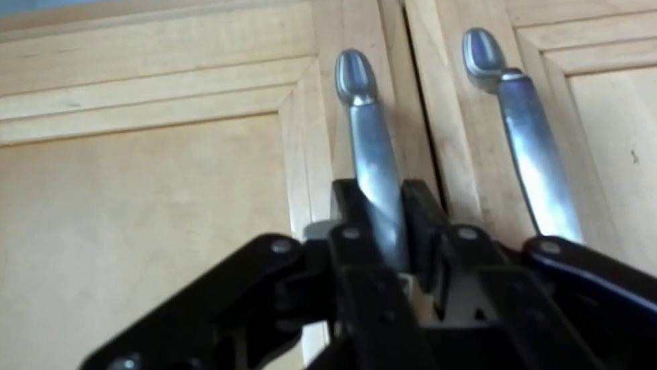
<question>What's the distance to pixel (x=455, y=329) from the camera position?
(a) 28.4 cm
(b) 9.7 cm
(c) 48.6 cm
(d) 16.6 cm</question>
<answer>(b) 9.7 cm</answer>
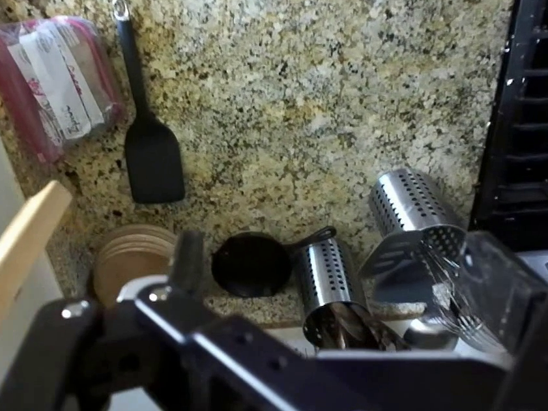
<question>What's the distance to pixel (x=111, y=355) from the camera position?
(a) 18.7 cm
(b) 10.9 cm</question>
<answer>(b) 10.9 cm</answer>
